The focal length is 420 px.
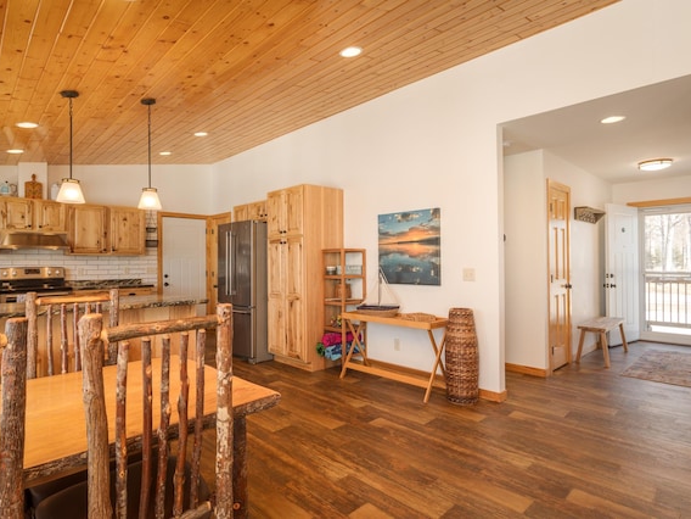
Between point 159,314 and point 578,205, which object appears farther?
point 578,205

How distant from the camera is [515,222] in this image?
481 cm

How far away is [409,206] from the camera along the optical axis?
14.3ft

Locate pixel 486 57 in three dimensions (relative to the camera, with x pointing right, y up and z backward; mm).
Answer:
(1234, 1774, -3730)

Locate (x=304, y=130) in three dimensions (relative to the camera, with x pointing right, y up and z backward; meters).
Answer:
(-0.54, 1.70, -5.52)

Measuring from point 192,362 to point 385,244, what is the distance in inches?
111

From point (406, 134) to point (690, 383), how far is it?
3.74m

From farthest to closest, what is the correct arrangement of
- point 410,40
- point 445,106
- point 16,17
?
point 445,106 > point 410,40 > point 16,17

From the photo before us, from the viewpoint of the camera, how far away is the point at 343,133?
5026 mm

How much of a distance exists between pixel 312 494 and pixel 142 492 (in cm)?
141

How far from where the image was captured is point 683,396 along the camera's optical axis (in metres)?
3.86

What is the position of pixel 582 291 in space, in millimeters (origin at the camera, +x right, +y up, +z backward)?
(3112, -424, -5627)

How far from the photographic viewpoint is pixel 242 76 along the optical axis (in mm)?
3663

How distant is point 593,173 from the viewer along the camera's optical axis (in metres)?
5.98

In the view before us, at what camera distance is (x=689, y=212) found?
6321 millimetres

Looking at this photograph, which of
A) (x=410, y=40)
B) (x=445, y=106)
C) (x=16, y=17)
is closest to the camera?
(x=16, y=17)

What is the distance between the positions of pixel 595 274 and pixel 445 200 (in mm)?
3410

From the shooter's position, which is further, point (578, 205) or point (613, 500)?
point (578, 205)

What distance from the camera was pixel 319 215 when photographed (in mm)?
4812

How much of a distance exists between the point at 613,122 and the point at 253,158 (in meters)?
4.63

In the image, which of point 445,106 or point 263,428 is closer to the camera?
point 263,428

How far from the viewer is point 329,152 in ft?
17.1

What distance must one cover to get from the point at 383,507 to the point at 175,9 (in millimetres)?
3079
